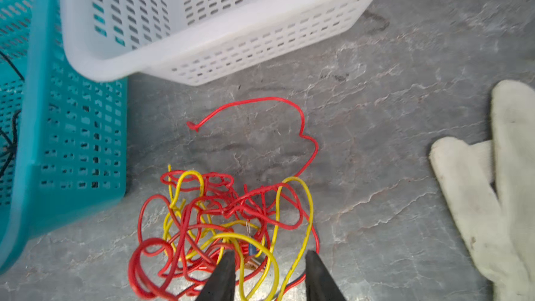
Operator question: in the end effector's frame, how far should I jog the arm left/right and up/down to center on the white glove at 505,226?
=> 185 millimeters to the right; 35 millimeters down
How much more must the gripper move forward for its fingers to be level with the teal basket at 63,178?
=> 69 millimeters
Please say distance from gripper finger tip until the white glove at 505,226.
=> 195 millimeters
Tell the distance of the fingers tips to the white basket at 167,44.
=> 130 millimeters
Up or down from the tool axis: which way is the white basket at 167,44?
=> up
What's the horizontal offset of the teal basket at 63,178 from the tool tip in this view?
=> 158 millimeters to the left
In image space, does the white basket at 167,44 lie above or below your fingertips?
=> above
